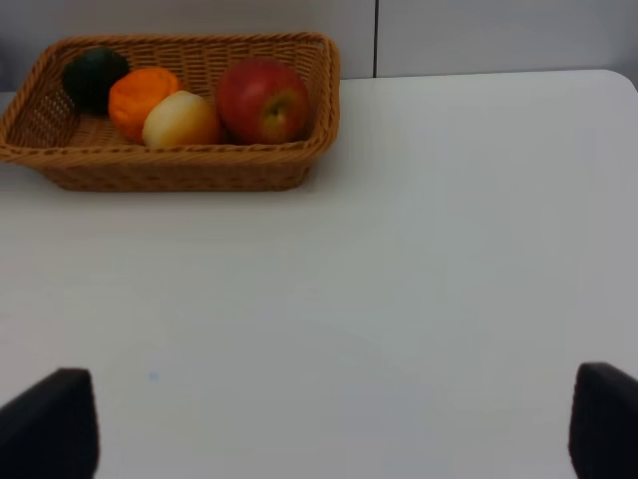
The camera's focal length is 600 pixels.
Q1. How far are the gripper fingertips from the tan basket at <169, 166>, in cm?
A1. About 43 centimeters.

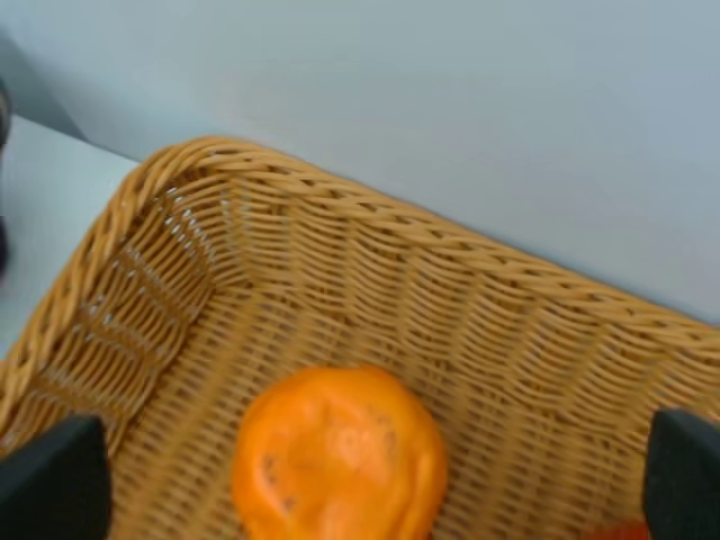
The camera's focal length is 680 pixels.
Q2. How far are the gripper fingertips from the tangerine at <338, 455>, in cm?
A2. About 10 centimeters.

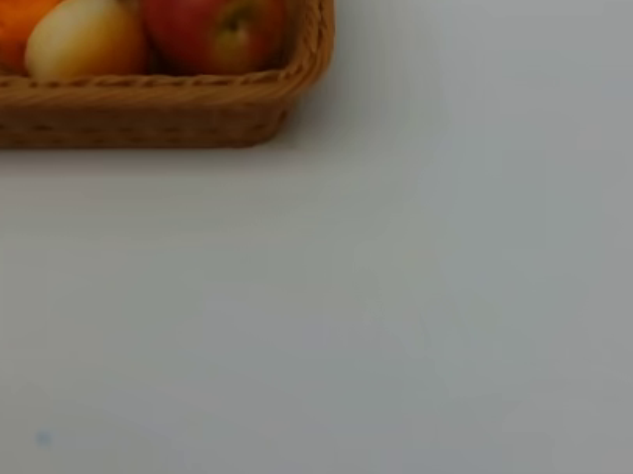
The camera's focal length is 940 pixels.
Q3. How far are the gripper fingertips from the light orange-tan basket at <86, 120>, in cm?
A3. About 44 centimeters.

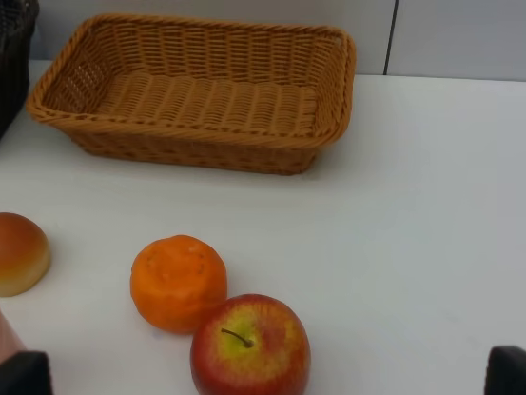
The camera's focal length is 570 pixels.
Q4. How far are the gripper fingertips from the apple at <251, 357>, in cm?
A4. About 23 centimeters.

